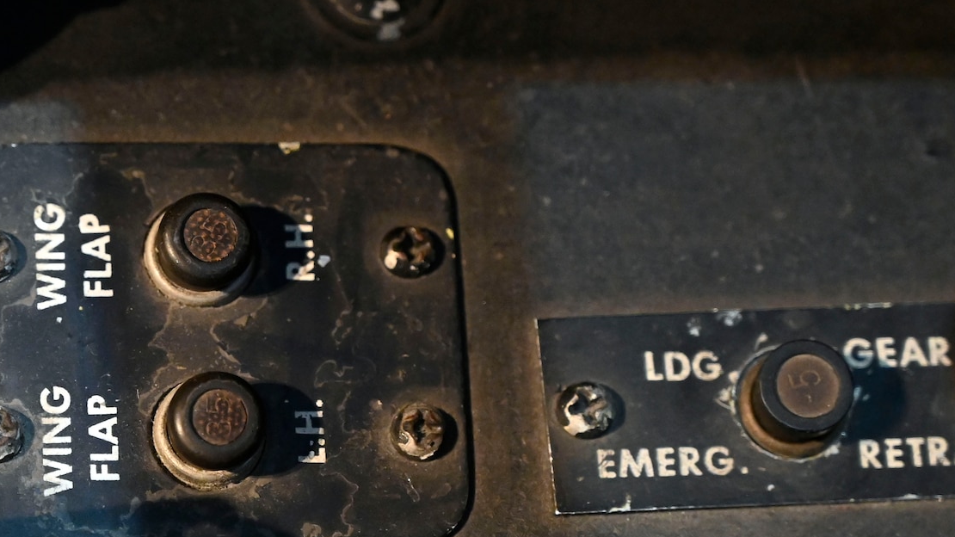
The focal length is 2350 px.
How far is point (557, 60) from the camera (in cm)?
36.1
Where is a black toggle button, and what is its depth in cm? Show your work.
Position in the image: (209, 429)
Endpoints: (187, 481), (231, 374)
Apparent span = √((231 - 187)² + (481 - 374)²) = 116 px
Real span ≈ 1.6 cm
Distance = focal length · real span / apparent span = 2350 · 1.6 / 116 = 32.4 cm
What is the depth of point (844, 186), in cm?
36.1
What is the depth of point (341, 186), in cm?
35.1
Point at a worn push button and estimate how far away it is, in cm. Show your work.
Position in the image: (796, 397)
Endpoints: (760, 443), (834, 350)
Apparent span = √((834 - 760)² + (443 - 350)²) = 119 px
Real span ≈ 1.7 cm
Distance = focal length · real span / apparent span = 2350 · 1.7 / 119 = 33.6 cm
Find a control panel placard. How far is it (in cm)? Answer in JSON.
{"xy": [150, 335], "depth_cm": 34.0}
